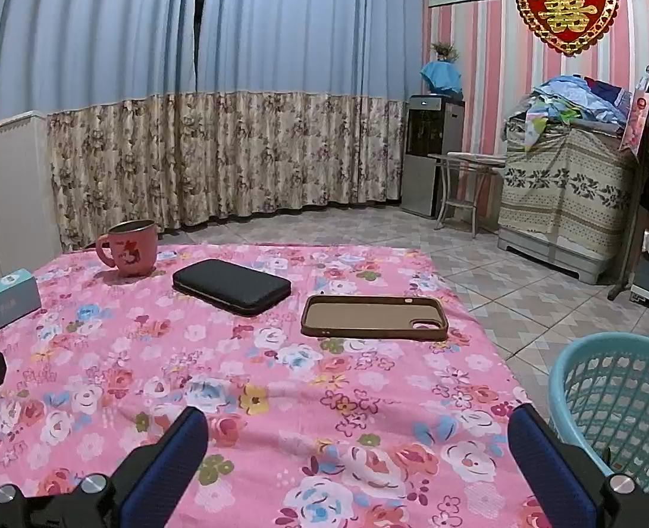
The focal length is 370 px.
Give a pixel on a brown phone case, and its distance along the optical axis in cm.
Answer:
[374, 316], 38.4 cm

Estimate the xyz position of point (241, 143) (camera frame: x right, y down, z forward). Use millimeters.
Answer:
(-594, -857, 2458)

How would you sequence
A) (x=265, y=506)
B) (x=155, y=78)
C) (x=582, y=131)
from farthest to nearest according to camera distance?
(x=155, y=78) → (x=582, y=131) → (x=265, y=506)

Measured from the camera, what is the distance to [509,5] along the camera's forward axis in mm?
2054

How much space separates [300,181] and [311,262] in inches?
93.12

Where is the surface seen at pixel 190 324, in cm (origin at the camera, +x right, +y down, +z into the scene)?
(-14.2, 6.1, 36.7)

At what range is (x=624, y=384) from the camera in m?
0.284

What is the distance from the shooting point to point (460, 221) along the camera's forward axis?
2655 millimetres

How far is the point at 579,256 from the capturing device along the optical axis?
170.4 cm

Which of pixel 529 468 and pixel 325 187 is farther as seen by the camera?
pixel 325 187

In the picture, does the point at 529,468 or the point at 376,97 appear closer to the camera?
the point at 529,468

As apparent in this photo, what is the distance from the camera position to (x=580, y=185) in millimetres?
1619

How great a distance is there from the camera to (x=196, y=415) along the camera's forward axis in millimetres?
98

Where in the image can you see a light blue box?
(4, 299)

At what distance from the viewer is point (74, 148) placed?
183.4cm

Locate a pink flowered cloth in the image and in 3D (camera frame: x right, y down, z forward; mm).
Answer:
(247,384), at (-58, 88, 258)

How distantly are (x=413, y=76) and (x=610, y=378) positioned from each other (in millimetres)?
3217

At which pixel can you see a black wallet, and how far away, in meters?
(232, 285), 0.425 meters

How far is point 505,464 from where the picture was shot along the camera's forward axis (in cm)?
19.2

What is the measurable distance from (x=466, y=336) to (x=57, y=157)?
2.395m

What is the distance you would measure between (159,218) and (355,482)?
2.411 m

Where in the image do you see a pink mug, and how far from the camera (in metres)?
[132, 249], 0.470 metres
